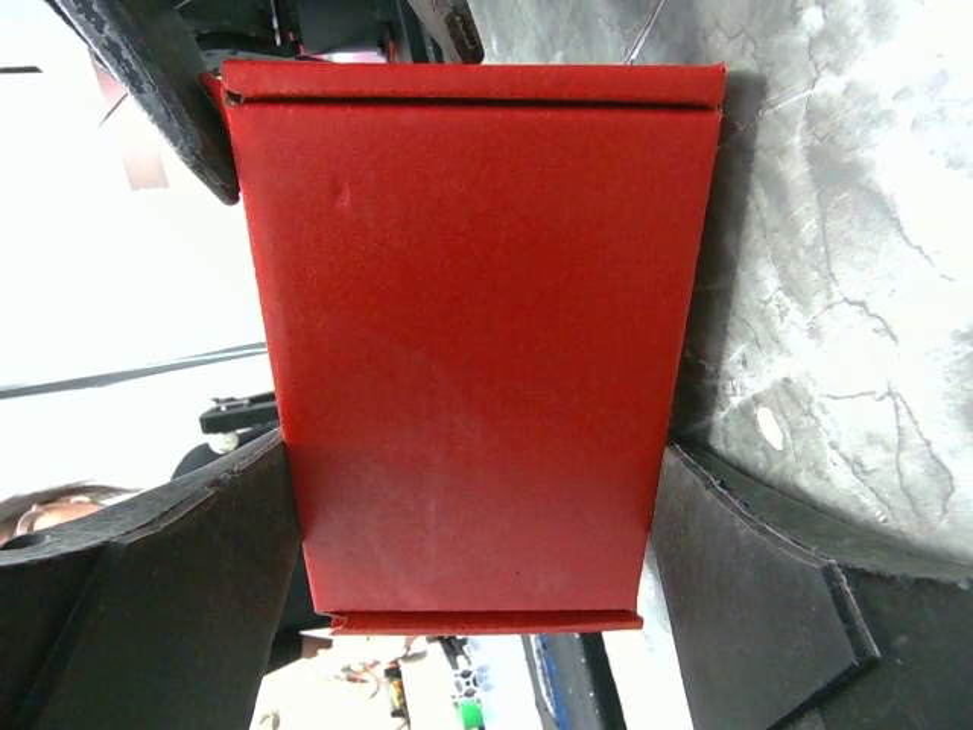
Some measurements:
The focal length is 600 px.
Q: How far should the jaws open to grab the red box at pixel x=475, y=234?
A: 7.8 centimetres
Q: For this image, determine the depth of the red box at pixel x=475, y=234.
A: 10.3 centimetres
